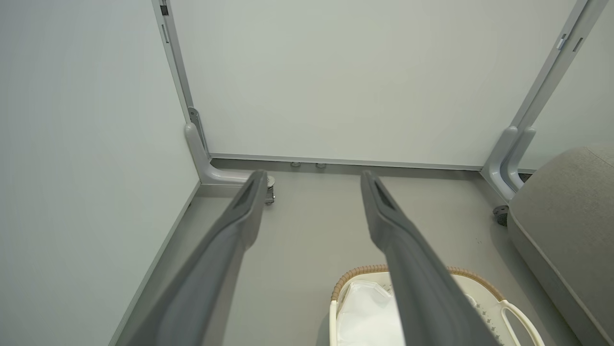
Q1. Estimate how far from the lens point (307,87) is. Give it in inches. Number only.
A1. 24.9

Q2. From the camera, how far is point (539,91), in inches? Number only.
A2. 25.2

Q3. Can you estimate how far point (481,299) is from point (429,255), in inches? Number only.
A3. 18.8

Q4. Please tell me the depth of point (389,318) as seen from the camera. Give it in inches. Number only.
A4. 16.9

Q5. Please give distance of point (389,318) from point (307,87). Give it in inches. Number only.
A5. 21.8

Q6. How far do you reckon point (159,186) is from point (505,36), in inches? Number only.
A6. 34.2

Q7. Is point (505,36) less than 9.4 in out from the lens?
A7. no

Q8. I'd like the distance from the camera to point (159,186). Give it in inches. Number only.
A8. 18.7

